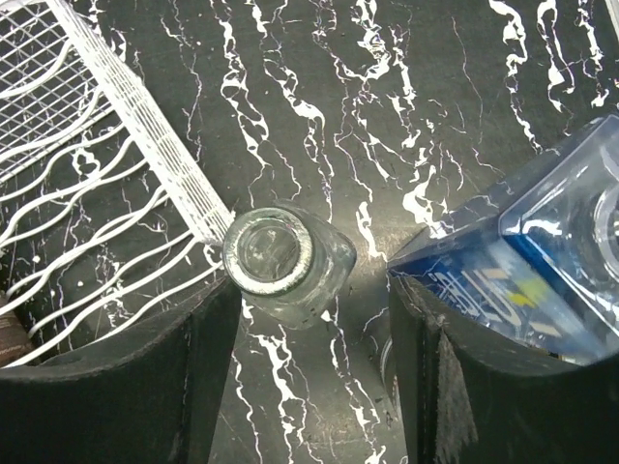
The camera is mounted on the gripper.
What's the z-distance of the spot at pixel (601,151) from the camera?
[1] 213 mm [2] 110 mm [3] 57 mm [4] 29 mm
=> [2] 110 mm
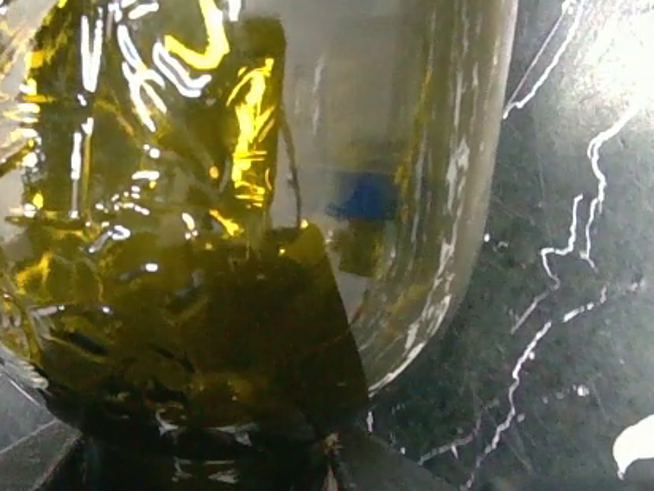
What's the z-distance of the spot at pixel (388,13) from the camera?
[1] 278 mm [2] 138 mm [3] 69 mm
=> [3] 69 mm
